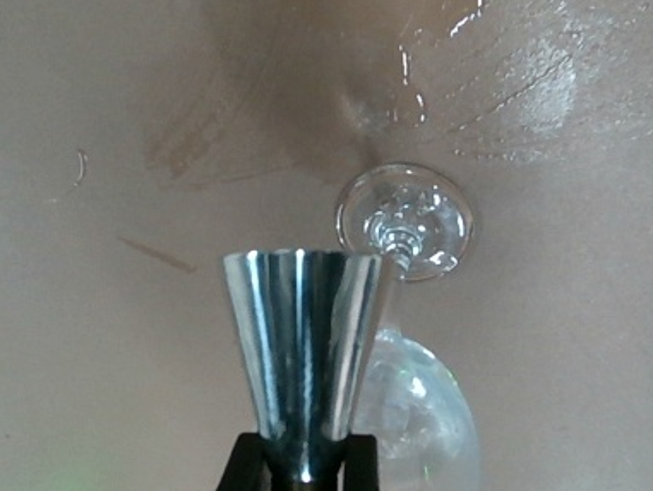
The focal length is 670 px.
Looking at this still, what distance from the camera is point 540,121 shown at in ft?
0.95

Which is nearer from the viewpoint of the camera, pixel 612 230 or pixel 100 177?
pixel 612 230

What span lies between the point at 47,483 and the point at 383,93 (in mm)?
430

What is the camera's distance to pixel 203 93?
1.022 feet

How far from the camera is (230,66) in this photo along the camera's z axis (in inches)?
11.85

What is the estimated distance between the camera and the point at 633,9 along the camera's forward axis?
255 millimetres

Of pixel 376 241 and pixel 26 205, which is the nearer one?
pixel 376 241

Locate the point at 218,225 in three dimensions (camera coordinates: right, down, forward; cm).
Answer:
(-5.7, -1.0, 35.5)

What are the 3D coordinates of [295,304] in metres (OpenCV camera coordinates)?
(-0.006, 0.012, 0.136)

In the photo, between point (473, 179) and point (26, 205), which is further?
point (26, 205)

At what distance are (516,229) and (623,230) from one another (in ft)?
0.16

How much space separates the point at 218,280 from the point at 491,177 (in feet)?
0.53

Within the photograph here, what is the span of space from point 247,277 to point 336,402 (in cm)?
3.2

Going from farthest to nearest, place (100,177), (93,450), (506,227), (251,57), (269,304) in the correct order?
(93,450), (100,177), (506,227), (251,57), (269,304)

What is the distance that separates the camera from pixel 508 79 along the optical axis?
0.921ft

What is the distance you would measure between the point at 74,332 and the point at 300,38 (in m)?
0.25

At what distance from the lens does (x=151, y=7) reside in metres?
0.29

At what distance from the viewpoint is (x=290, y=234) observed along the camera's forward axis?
1.146 ft

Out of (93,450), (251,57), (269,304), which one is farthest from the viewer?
(93,450)

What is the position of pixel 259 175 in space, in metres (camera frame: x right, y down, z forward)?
(-0.033, -0.034, 0.332)

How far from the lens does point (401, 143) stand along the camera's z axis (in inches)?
12.09

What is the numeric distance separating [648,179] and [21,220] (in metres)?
0.33

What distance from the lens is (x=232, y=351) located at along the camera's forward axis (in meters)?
0.41
